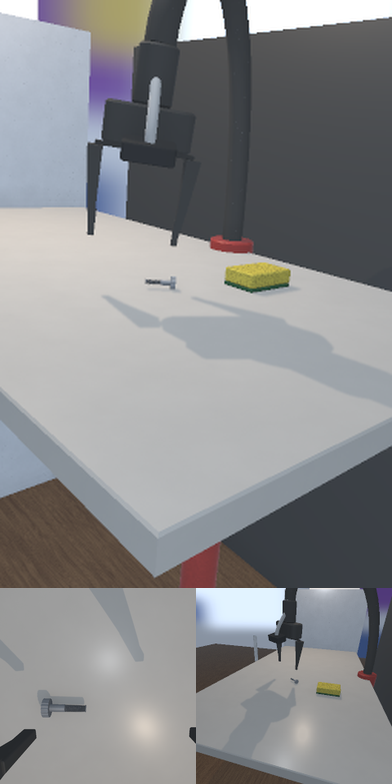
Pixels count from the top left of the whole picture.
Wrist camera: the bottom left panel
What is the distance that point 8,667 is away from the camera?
0.588 feet

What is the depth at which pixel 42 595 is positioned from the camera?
6.44 inches

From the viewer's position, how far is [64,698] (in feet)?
0.62

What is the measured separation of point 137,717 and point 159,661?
0.07m

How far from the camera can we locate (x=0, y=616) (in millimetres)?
168

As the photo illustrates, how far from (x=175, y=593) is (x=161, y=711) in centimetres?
12.2

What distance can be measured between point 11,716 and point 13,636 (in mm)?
84

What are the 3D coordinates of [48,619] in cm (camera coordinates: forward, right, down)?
(16.9, -4.7, -6.3)

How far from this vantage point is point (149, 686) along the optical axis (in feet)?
0.61

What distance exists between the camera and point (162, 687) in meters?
0.19

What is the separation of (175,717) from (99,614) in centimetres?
14.0

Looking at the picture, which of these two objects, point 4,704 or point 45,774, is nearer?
point 4,704

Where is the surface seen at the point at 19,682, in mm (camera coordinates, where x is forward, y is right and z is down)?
(183, -80, -4)

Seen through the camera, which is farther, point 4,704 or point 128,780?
point 128,780

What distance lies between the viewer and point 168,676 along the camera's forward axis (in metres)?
0.18

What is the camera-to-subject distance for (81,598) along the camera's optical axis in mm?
164
